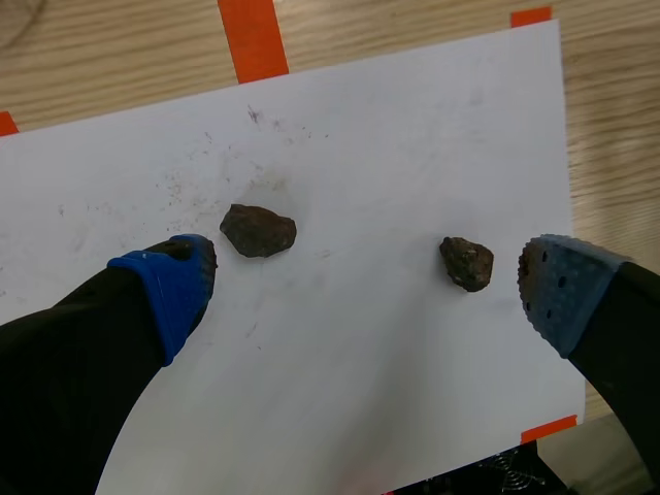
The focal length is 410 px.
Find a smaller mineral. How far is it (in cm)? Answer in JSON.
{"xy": [467, 263], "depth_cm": 17.1}
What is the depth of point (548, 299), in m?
0.100
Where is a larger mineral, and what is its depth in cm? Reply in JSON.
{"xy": [259, 229], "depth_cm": 15.5}
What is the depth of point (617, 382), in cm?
8.2
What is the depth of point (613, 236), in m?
0.204
